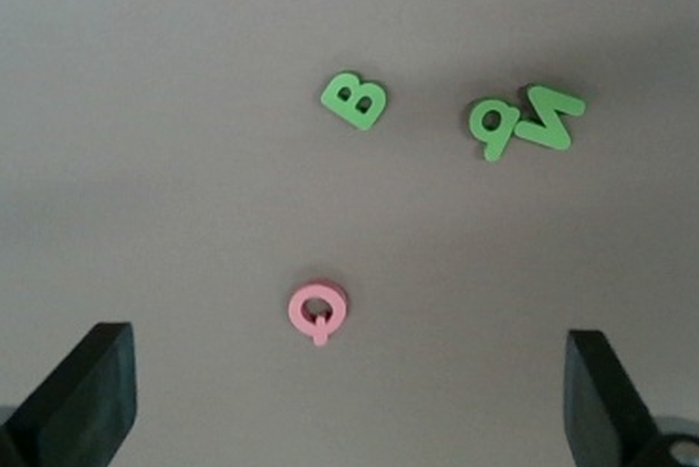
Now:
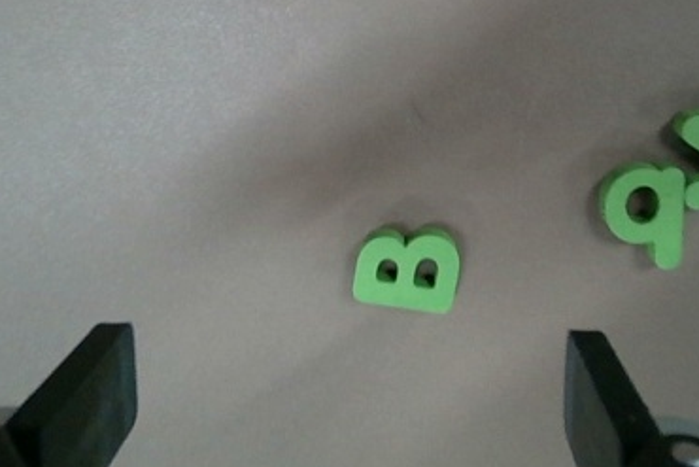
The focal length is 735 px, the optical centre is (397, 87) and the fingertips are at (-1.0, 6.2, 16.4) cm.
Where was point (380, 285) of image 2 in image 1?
[337, 99]
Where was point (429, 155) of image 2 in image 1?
[393, 44]
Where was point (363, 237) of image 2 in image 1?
[338, 71]
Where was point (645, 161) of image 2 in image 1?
[503, 99]
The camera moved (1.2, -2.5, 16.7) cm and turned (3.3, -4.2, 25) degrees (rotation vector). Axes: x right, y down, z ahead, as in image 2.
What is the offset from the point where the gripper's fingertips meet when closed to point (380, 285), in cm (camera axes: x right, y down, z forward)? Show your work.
In image 1: (337, 99)
Lens distortion: small
With the camera's turn undone = (337, 99) rotated by (-3.3, 4.2, -25) degrees = (409, 153)
Parallax in y = 153 - 285 = -132 px
Pixels from centre = 153 - 87 = 66 px
Depth = (focal length × move down - pixels from centre × move ahead) / parallax = (735 × (-2.5) - 66 × 16.7) / (-132) = (-1837.5 - 1102.2) / (-132) = -2939.7 / (-132) = 22.3 cm
Right of the camera = (x - centre x) × depth / focal length = (380 - 397) × 22.3 / 735 = -0.5 cm
Down from the camera = (y - centre y) × depth / focal length = (285 - 87) × 22.3 / 735 = 6.0 cm
From the fingertips = (right, down, depth) - fingertips = (-0.5, 6.0, 22.3) - (-1.0, 6.2, 16.4) = (0.5, -0.2, 5.9) cm
Between the fingers? no
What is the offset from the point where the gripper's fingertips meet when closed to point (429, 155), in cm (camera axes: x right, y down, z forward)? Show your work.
In image 1: (393, 44)
Lens distortion: small
With the camera's turn undone = (393, 44) rotated by (-3.3, 4.2, -25) degrees = (437, 79)
Parallax in y = 79 - 155 = -76 px
Pixels from centre = 79 - 87 = -8 px
Depth = (focal length × move down - pixels from centre × move ahead) / parallax = (735 × (-2.5) - (-8) × 16.7) / (-76) = (-1837.5 - (-133.6)) / (-76) = -1703.9 / (-76) = 22.4 cm
Right of the camera = (x - centre x) × depth / focal length = (429 - 397) × 22.4 / 735 = 1.0 cm
Down from the camera = (y - centre y) × depth / focal length = (155 - 87) × 22.4 / 735 = 2.1 cm
From the fingertips = (right, down, depth) - fingertips = (1.0, 2.1, 22.4) - (-1.0, 6.2, 16.4) = (2.0, -4.1, 6.0) cm
Between the fingers? no
